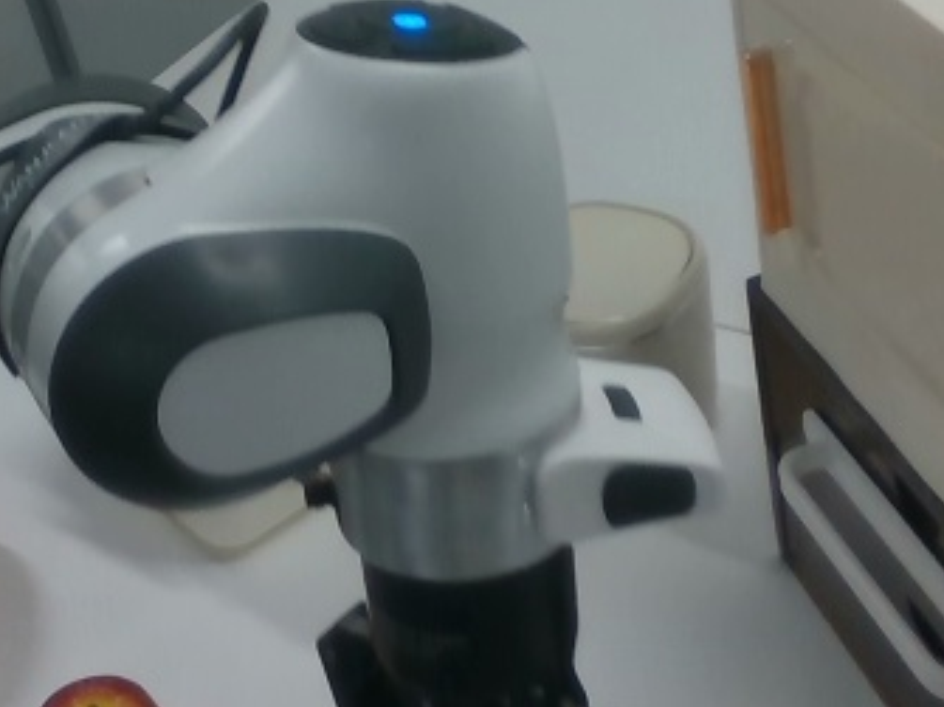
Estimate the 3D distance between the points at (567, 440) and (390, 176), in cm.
11.8
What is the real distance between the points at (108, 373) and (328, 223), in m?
0.075
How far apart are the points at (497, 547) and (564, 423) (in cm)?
4.5
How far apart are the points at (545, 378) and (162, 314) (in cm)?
13.7
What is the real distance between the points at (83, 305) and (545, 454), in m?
0.162
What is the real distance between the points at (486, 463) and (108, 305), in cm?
13.7
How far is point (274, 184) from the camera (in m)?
0.487
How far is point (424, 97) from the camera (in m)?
0.488
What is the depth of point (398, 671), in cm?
59.4
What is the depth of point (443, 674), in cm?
58.0
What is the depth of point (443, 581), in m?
0.574
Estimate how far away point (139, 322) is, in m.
0.469
